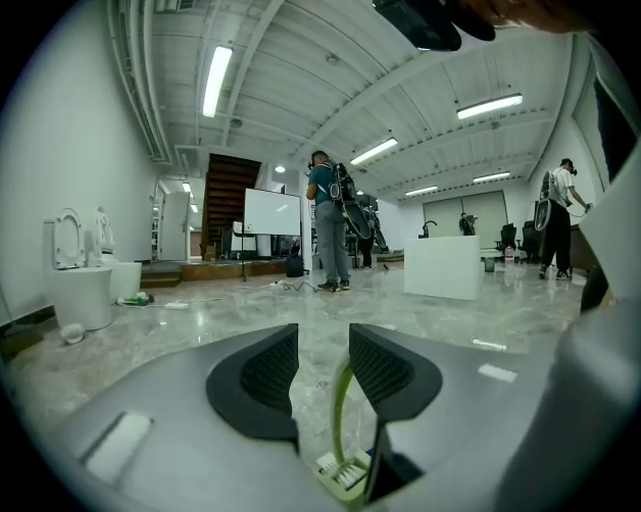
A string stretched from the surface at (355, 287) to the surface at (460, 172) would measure 15.6 feet.
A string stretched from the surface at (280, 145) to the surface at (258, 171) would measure 3.4 feet.
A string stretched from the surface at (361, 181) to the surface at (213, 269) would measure 15.6 feet.
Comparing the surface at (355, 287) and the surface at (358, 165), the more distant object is the surface at (358, 165).
